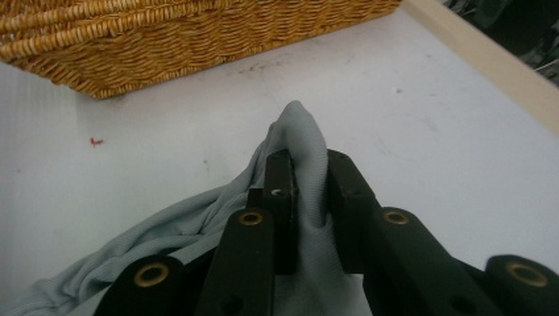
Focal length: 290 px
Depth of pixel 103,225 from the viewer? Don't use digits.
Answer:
One hundred ninety-six millimetres.
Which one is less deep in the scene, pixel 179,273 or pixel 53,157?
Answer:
Pixel 179,273.
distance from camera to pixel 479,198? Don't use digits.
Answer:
Two hundred eleven millimetres.
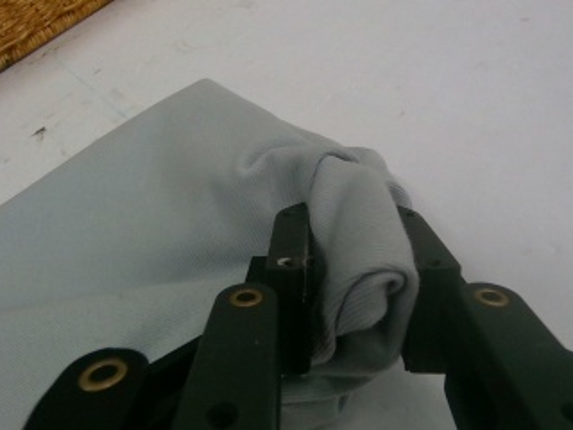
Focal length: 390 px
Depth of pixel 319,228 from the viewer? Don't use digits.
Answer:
Ninety-one millimetres.
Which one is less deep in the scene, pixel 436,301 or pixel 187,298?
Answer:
Pixel 436,301.
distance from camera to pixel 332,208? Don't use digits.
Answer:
Ninety-two millimetres.
